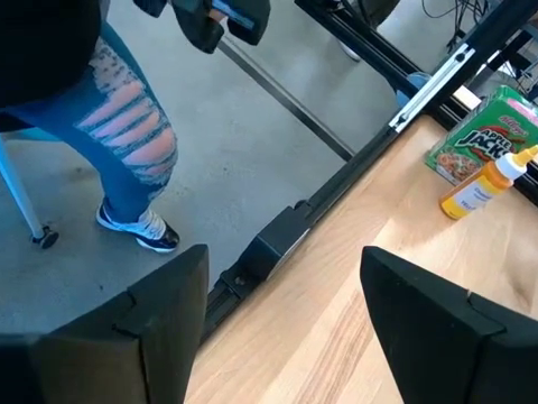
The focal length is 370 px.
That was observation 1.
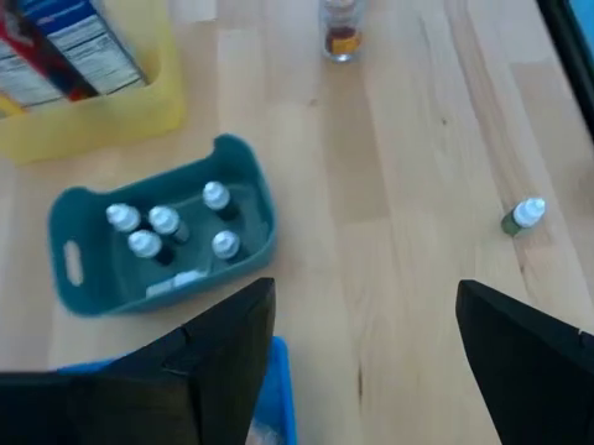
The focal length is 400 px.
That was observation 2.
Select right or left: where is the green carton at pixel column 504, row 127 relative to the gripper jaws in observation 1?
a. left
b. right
b.
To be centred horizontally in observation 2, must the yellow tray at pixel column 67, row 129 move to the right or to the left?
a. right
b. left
a.
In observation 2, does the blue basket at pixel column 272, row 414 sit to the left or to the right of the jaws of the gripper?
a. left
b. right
a.
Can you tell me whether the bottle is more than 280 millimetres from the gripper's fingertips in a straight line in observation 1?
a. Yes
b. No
a.
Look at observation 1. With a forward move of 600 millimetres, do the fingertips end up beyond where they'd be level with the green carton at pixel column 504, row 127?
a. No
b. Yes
b.
